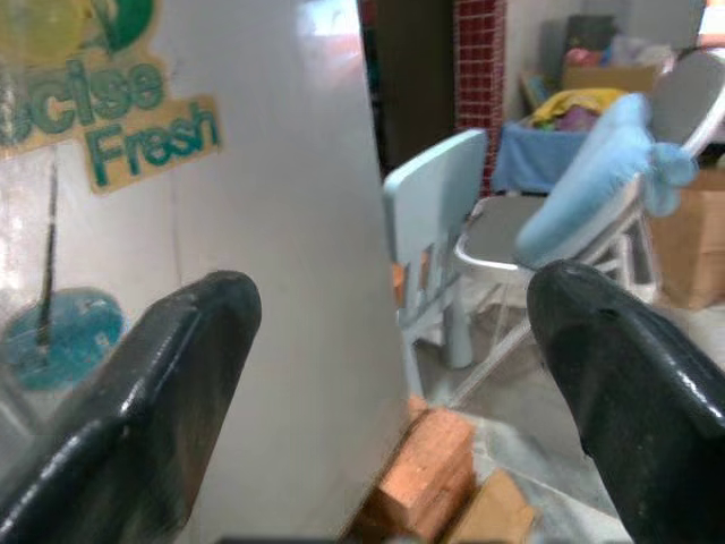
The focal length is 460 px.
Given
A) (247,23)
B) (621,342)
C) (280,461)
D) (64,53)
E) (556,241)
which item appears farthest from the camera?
(556,241)

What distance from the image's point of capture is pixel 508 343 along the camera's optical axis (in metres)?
0.946

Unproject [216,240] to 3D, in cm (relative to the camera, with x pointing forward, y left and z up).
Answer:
(39.9, 13.0, 2.7)

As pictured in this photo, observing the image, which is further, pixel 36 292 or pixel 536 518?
pixel 536 518

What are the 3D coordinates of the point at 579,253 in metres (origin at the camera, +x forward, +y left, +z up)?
(0.782, -0.363, 0.032)

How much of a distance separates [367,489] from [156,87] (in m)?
0.638

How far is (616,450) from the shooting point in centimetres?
7.3

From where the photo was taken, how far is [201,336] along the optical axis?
72 millimetres

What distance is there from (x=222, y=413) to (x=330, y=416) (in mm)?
536

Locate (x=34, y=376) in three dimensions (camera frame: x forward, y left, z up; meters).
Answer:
(0.297, 0.216, -0.068)

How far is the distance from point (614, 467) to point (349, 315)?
527 millimetres

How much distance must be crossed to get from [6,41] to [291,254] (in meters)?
0.280

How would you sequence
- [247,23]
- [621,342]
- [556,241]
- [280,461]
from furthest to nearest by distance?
[556,241] → [280,461] → [247,23] → [621,342]

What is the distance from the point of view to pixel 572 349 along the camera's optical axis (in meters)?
0.083

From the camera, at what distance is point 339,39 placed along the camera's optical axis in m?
0.496

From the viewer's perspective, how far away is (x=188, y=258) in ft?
1.241

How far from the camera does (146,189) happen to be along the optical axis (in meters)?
0.340

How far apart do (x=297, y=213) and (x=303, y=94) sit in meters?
0.120

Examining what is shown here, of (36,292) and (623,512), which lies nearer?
(623,512)

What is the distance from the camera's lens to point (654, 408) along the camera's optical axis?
6.4 centimetres

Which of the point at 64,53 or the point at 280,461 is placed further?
the point at 280,461

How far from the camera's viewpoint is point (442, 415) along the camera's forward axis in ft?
2.820

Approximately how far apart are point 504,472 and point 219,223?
74.8cm
